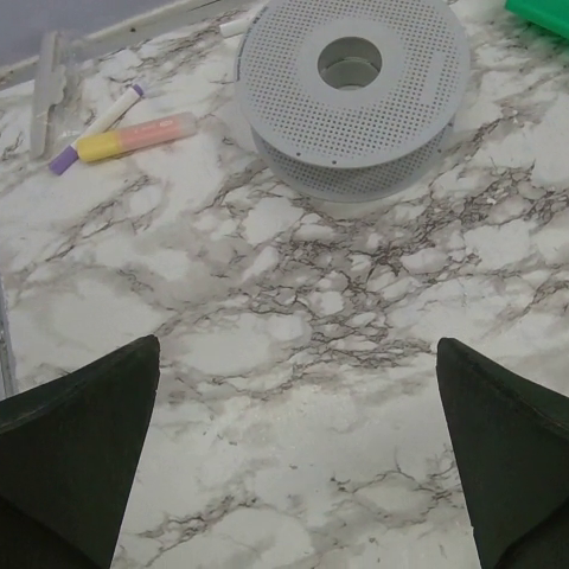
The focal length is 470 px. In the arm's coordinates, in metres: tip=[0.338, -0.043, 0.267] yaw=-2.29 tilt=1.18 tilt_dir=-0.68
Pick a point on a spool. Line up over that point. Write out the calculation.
Spool: pixel (350, 85)
Going straight down, the gripper lands at: (337, 402)
Gap right in the image ≈ 0.018 m
Gap up in the image ≈ 0.267 m
Image right, in the arm's axes = (cos(yaw), sin(yaw)) = (cos(-2.29), sin(-2.29)) = (-0.659, -0.752)
Image up, in the arm's axes = (-sin(yaw), cos(yaw)) = (0.752, -0.659)
Move = gap right * image right + gap up * image up = 0.018 * (-0.659, -0.752) + 0.267 * (0.752, -0.659) = (0.189, -0.189) m
Goal = tip + move = (0.338, -0.043) + (0.189, -0.189) = (0.527, -0.232) m
Distance to move = sqrt(0.189^2 + (-0.189)^2) = 0.267 m
Lined up already (within 0.02 m)? 0.267 >= 0.02, so no
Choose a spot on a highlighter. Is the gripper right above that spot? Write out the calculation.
Highlighter: pixel (107, 145)
Going straight down, the gripper lands at: (337, 402)
Gap right in the image ≈ -0.221 m
Gap up in the image ≈ 0.244 m
Image right, in the arm's axes = (cos(yaw), sin(yaw)) = (cos(-2.29), sin(-2.29)) = (-0.659, -0.752)
Image up, in the arm's axes = (-sin(yaw), cos(yaw)) = (0.752, -0.659)
Move = gap right * image right + gap up * image up = -0.221 * (-0.659, -0.752) + 0.244 * (0.752, -0.659) = (0.329, 0.005) m
Goal = tip + move = (0.338, -0.043) + (0.329, 0.005) = (0.667, -0.038) m
Distance to move = sqrt(0.329^2 + 0.005^2) = 0.329 m
Lined up (within 0.02 m)? 0.329 >= 0.02, so no
